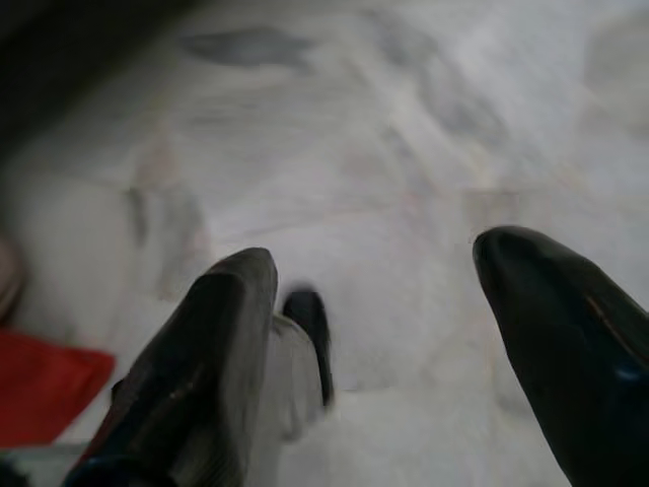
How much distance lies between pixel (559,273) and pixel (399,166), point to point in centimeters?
59.4 cm
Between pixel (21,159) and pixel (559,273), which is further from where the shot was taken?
pixel (21,159)
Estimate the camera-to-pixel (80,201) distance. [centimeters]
82.6 cm
